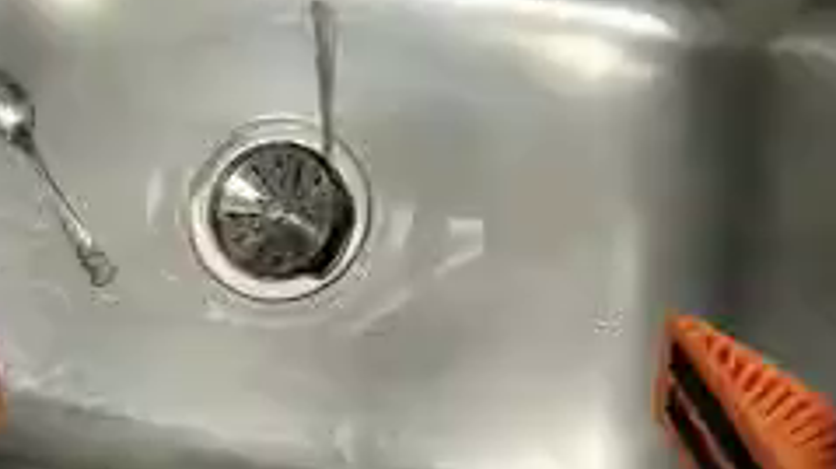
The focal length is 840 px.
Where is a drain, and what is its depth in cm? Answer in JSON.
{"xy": [281, 215], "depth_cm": 52.1}
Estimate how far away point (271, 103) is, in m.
0.535
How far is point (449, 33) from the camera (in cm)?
53.4
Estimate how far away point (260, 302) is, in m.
0.509
